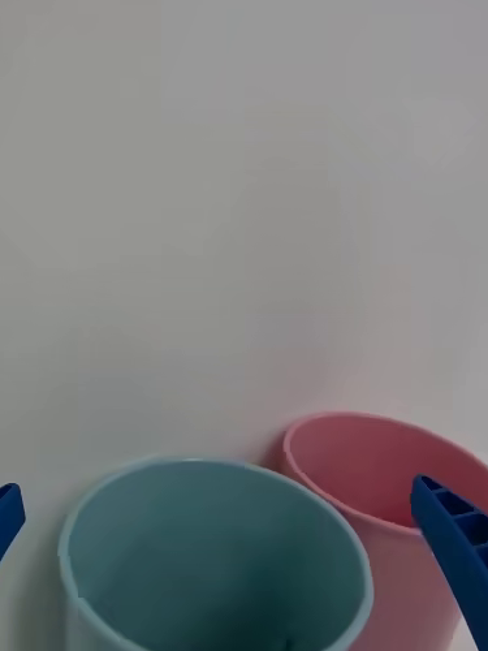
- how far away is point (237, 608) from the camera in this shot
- 358 millimeters
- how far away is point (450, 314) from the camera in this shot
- 555 millimeters
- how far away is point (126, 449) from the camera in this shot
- 315 millimeters
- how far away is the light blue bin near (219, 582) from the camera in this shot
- 356 millimeters
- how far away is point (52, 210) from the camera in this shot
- 242 millimeters
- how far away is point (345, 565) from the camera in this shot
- 288 millimeters
